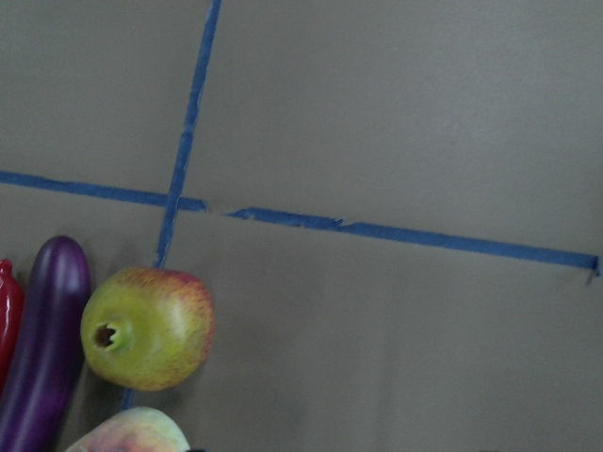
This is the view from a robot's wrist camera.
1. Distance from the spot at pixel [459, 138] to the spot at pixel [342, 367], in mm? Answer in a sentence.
The actual distance between the spot at pixel [342, 367] and the spot at pixel [459, 138] is close to 189 millimetres.
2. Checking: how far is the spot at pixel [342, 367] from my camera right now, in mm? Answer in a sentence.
The spot at pixel [342, 367] lies at roughly 302 millimetres from the camera.
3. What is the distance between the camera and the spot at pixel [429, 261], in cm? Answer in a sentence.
The spot at pixel [429, 261] lies at roughly 31.1 centimetres from the camera.
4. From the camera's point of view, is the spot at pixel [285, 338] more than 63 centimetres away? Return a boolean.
False
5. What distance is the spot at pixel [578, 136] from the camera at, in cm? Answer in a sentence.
The distance from the camera to the spot at pixel [578, 136] is 31.9 centimetres.
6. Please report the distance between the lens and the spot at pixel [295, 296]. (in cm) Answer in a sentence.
The estimated depth of the spot at pixel [295, 296] from the camera is 31.5 centimetres.
